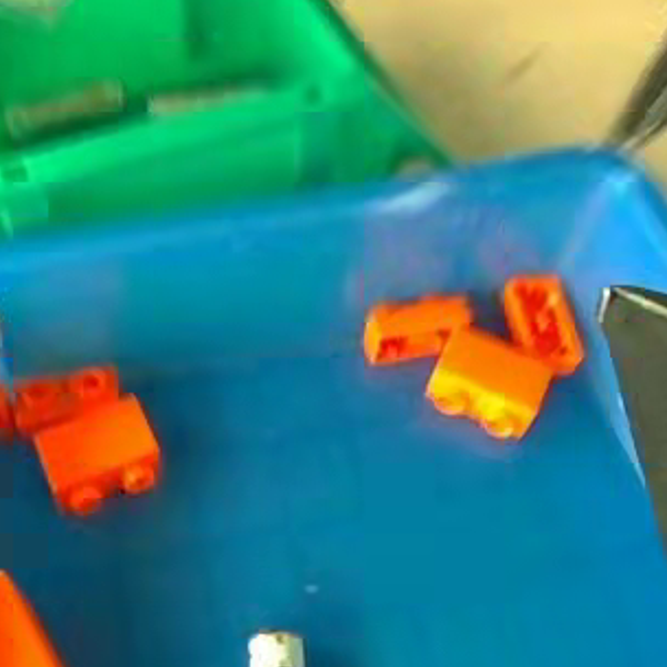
Which vertical edge of the picture, right or left, is nearest to the small orange block at (99, 453)?
Answer: left
If a curtain were drawn across the photo starting from the left edge, would the small orange block at (99, 453) be hidden before the centre is?
Answer: yes
